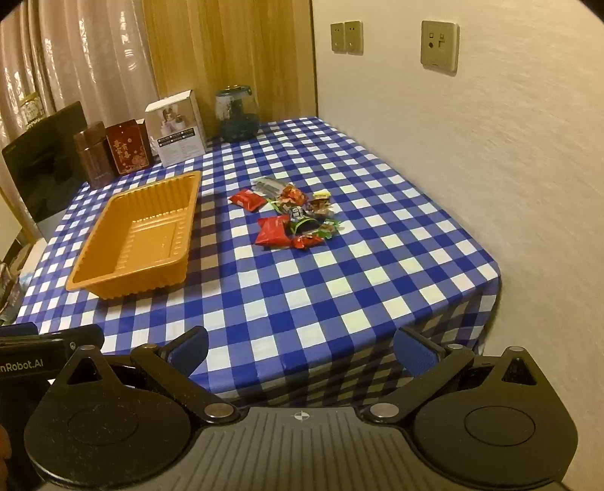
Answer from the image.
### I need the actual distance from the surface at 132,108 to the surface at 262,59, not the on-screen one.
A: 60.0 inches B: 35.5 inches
B: 35.5 inches

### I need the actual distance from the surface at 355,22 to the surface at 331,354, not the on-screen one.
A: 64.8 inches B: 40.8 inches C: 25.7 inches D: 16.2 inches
C: 25.7 inches

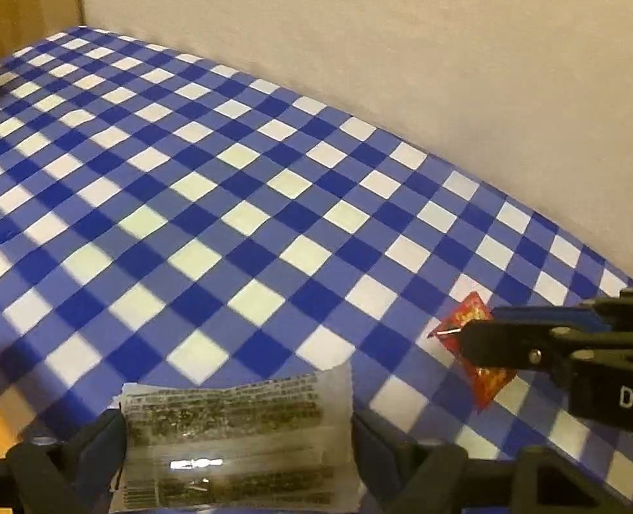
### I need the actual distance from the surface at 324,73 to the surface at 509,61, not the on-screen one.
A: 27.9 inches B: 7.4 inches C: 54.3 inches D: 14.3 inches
B: 7.4 inches

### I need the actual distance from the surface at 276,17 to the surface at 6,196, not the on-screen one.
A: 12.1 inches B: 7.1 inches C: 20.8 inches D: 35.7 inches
A: 12.1 inches

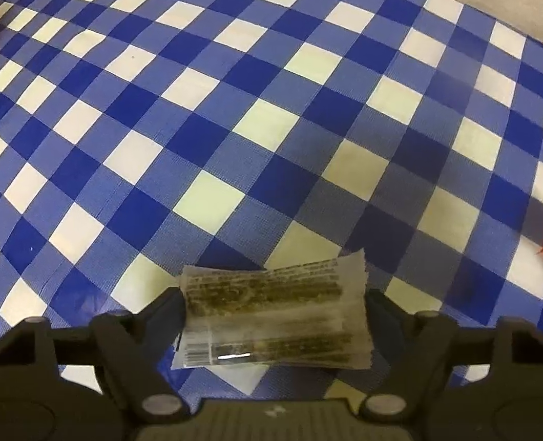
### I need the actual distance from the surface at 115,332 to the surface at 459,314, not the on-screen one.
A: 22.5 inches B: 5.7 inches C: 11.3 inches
B: 5.7 inches

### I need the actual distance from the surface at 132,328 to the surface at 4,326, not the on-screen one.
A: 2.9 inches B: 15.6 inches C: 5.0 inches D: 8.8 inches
C: 5.0 inches

